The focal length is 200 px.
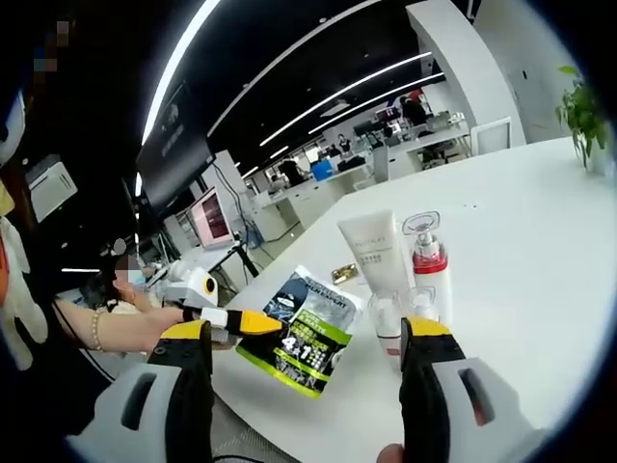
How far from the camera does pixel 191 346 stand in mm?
73

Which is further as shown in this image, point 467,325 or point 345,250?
point 345,250

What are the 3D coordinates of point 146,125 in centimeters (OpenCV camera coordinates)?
(-202.6, -134.8, 171.8)

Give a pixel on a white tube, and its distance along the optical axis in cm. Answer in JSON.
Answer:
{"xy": [374, 249], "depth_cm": 20.0}

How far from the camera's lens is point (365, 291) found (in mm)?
376

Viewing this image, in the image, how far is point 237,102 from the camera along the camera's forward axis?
300.9 centimetres

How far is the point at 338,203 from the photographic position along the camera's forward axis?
3.891 ft

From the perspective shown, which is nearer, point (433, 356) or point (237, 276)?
point (433, 356)

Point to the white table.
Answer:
[540, 242]

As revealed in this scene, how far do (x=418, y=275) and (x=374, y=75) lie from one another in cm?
517.7

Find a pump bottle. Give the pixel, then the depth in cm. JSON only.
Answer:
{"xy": [426, 253], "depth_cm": 17.0}

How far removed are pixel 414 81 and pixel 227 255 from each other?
6031 millimetres

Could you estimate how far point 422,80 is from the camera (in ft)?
11.90

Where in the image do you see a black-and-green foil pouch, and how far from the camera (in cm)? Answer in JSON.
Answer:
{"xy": [318, 313], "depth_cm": 23.6}

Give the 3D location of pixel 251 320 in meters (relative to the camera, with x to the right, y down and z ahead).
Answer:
(-0.064, 0.103, 0.216)

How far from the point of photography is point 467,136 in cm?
155.3

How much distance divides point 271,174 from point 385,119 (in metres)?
3.30

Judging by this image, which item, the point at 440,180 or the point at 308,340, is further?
the point at 440,180

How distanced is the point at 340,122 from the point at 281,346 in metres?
5.68

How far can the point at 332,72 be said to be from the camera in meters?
3.12

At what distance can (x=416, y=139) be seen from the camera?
2.45 m
